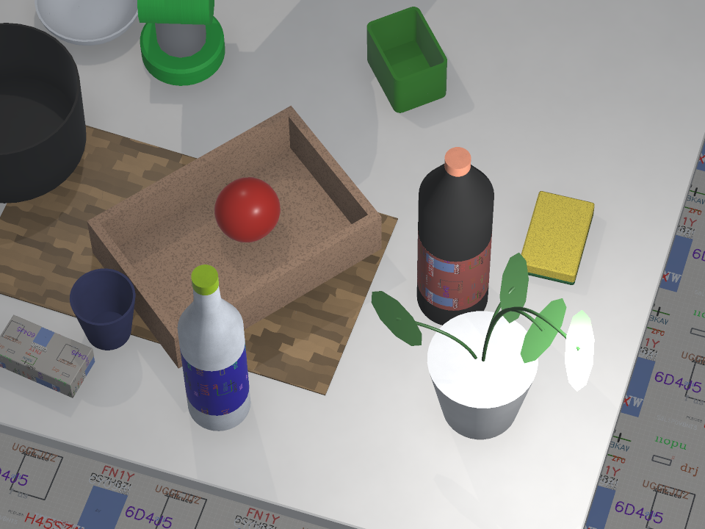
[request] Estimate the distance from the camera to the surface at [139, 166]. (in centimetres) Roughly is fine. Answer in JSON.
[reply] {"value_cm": 343}
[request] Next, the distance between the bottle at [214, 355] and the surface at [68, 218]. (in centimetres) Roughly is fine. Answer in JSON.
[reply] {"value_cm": 40}
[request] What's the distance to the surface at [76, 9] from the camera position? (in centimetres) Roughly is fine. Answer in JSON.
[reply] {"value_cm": 356}
